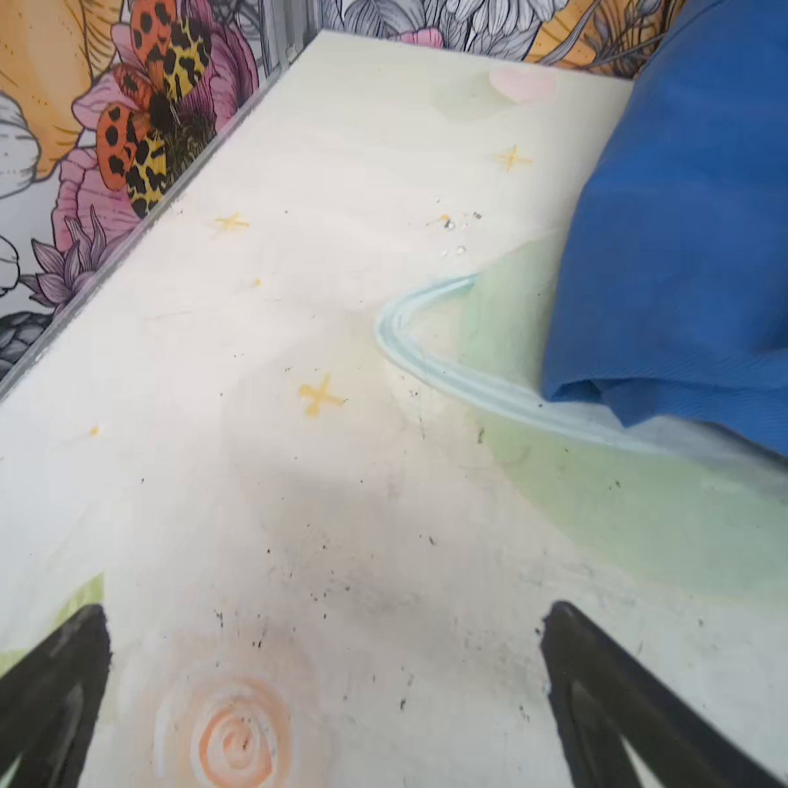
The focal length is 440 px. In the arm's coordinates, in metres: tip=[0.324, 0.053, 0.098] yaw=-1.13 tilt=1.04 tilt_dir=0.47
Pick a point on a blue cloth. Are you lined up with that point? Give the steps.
Blue cloth: pixel (766, 297)
Where the gripper would land if lowered vertically: (336, 659)
Gap right in the image ≈ 0.157 m
Gap up in the image ≈ 0.098 m
Image right, in the arm's axes = (cos(yaw), sin(yaw)) = (cos(-1.13), sin(-1.13)) = (0.427, -0.904)
Image up, in the arm's axes = (-sin(yaw), cos(yaw)) = (0.904, 0.427)
Move = gap right × image right + gap up × image up = 0.157 × (0.427, -0.904) + 0.098 × (0.904, 0.427) = (0.156, -0.100) m
Goal = tip + move = (0.324, 0.053) + (0.156, -0.100) = (0.480, -0.047) m
Distance to move = √(0.156² + (-0.100)²) = 0.185 m
Lined up (within 0.02 m)? 0.185 ≥ 0.02, so no
